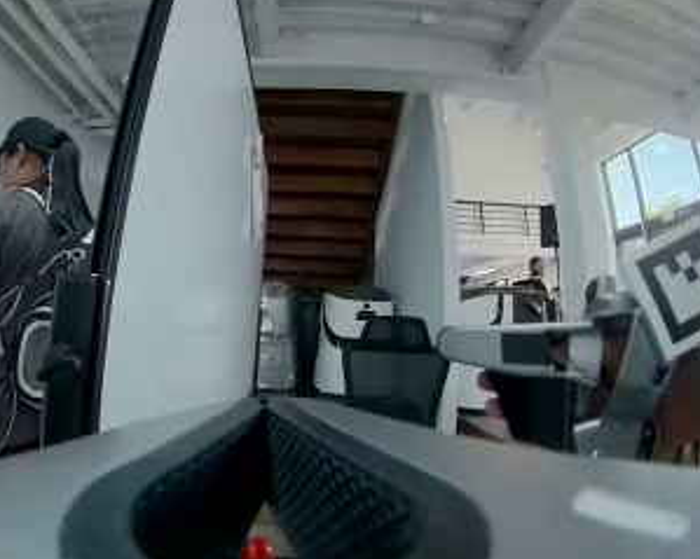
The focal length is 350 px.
What's farther from the viewpoint: the board @ (197, 223) or the spot at (492, 359)?
=> the board @ (197, 223)
What's the distance from my viewpoint to the spot at (312, 22), in m?
=> 1.88 m
Camera-to-spot at (577, 249) range, in m?
=> 2.18 m
Depth of the spot at (228, 270) from the viewer, in m?
=> 0.69 m
does the spot at (307, 263) exceed 8.6 m in distance from the camera
=> no
